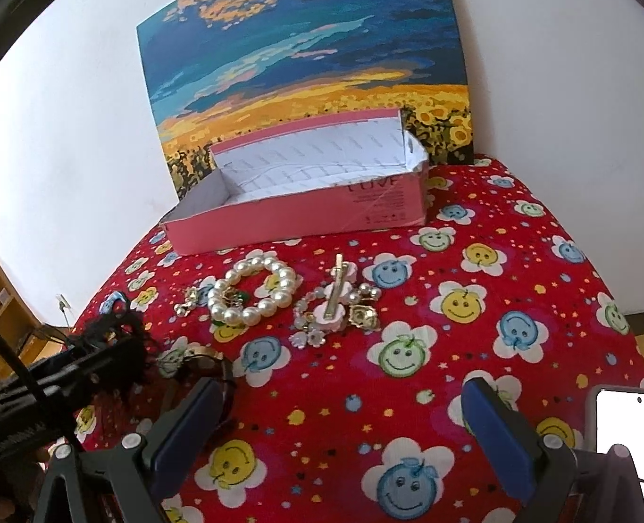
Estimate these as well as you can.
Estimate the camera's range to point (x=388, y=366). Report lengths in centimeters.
~14.5 centimeters
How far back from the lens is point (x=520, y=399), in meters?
~0.106 meters
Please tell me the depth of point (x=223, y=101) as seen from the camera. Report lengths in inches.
~14.8 inches
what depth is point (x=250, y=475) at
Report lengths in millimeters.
~108 millimeters
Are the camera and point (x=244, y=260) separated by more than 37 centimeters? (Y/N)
N
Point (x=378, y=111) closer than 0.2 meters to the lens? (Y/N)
N
